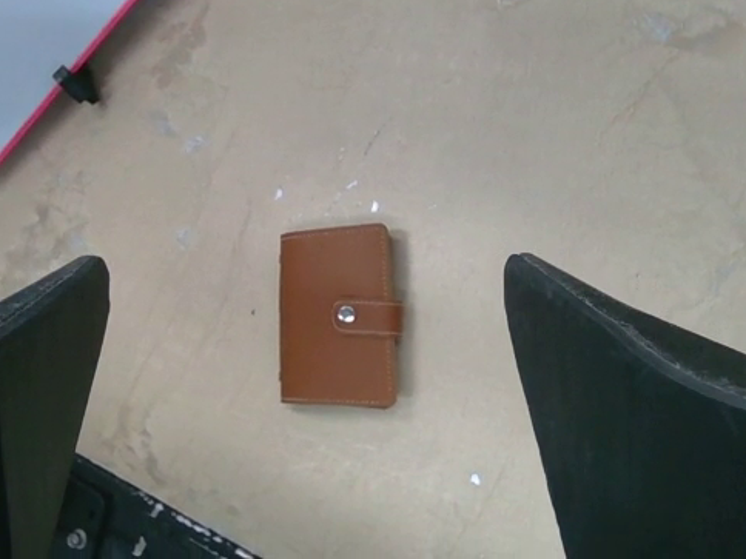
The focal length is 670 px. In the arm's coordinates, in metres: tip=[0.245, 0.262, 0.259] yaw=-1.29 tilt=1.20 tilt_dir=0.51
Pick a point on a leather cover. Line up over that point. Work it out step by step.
Leather cover: pixel (338, 350)
Where the gripper would land: (535, 325)
Gap right in the picture ≈ -0.110 m
Gap up in the picture ≈ -0.012 m
Picture right, in the arm's axes = (cos(yaw), sin(yaw)) = (cos(-1.29), sin(-1.29)) = (0.277, -0.961)
Picture up, in the arm's axes = (-sin(yaw), cos(yaw)) = (0.961, 0.277)
Move = gap right · picture right + gap up · picture up = -0.110 · (0.277, -0.961) + (-0.012) · (0.961, 0.277) = (-0.042, 0.102) m
New position = tip + move = (0.245, 0.262) + (-0.042, 0.102) = (0.203, 0.364) m
Distance to move = √((-0.042)² + 0.102²) = 0.110 m
Lined up already (within 0.02 m)? 0.110 ≥ 0.02, so no
